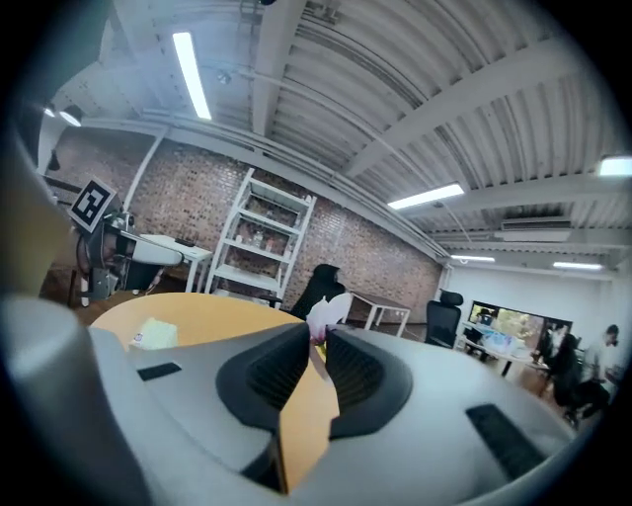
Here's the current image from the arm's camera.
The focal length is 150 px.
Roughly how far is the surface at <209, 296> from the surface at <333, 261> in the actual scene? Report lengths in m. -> Best guess: 2.37 m.
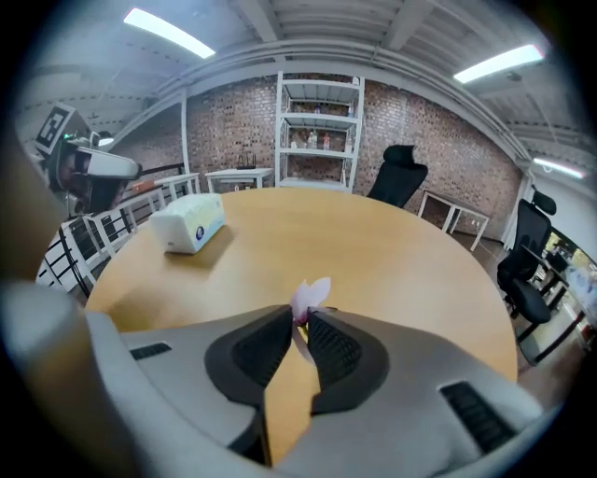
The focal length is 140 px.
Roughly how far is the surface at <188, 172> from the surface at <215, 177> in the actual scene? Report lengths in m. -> Best guess: 1.57 m.
